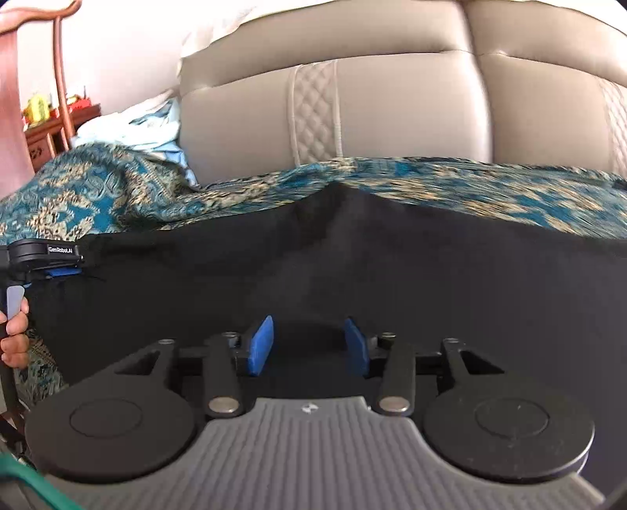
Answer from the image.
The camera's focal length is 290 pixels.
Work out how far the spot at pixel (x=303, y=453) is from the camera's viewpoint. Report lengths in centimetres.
About 4.3 centimetres
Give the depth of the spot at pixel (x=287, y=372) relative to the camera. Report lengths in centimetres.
About 15.7 centimetres
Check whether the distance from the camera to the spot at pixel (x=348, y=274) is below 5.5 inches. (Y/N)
N
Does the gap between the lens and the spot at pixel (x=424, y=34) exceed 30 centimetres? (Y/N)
Y
